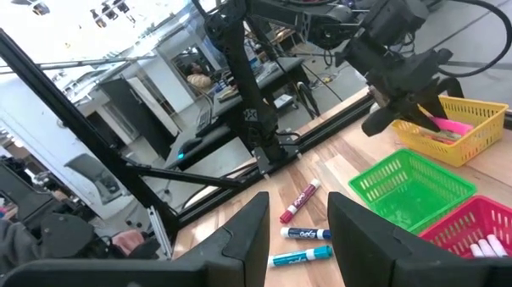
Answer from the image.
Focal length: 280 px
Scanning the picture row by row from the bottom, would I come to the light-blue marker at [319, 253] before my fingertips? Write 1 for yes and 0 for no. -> 1
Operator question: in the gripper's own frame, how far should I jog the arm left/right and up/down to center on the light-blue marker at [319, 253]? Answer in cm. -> Right by 6.2 centimeters and down by 23.8 centimeters
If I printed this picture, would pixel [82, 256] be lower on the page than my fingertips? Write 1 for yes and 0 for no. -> 1
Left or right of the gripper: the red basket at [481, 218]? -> Right
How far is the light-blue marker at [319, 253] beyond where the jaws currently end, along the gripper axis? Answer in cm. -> ~24.7 centimeters
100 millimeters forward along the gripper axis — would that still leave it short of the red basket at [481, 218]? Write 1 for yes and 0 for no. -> 1
